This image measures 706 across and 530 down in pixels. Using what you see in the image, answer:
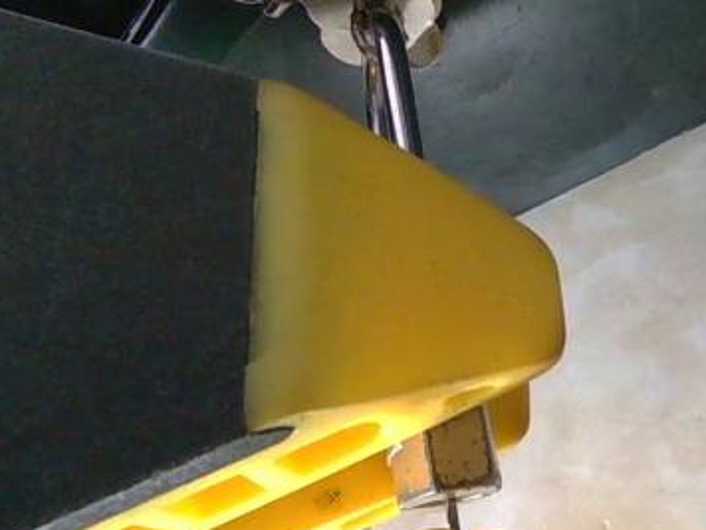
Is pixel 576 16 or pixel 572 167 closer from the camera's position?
pixel 576 16

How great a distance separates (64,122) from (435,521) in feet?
0.389

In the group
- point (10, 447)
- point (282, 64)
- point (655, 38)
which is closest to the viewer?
point (10, 447)

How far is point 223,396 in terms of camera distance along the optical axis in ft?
0.219

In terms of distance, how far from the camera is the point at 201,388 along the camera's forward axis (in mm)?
67

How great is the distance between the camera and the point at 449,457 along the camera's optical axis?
0.086 m

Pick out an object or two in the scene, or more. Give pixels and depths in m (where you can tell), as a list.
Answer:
- padlock [451, 459]: 0.086 m
- latch [391, 2]: 0.132 m
- key [457, 525]

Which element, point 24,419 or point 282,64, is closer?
point 24,419

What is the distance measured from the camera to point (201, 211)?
74 mm

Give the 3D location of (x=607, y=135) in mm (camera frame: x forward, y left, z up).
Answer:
(151, -51, 26)

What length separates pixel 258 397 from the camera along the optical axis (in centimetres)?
6.6

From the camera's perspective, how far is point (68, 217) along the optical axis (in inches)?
2.90

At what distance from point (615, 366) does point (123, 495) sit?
98 mm

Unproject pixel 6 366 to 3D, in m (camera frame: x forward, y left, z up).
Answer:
(0.069, 0.028, -0.008)

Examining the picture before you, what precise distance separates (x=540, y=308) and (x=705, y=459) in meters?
0.051

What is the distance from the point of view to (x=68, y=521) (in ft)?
0.214

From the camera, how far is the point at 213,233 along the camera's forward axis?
0.238 feet
